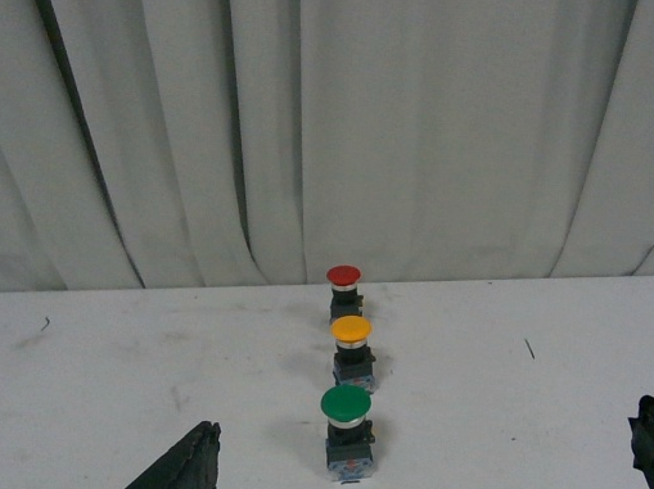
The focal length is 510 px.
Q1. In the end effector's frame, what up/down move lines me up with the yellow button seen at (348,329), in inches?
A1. down 7.1 inches

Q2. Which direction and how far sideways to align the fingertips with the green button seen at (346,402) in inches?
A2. left 0.9 inches

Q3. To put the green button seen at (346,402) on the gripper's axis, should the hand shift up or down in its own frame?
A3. down

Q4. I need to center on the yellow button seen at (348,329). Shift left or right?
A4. left

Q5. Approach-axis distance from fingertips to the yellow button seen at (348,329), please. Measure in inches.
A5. about 12.5 inches

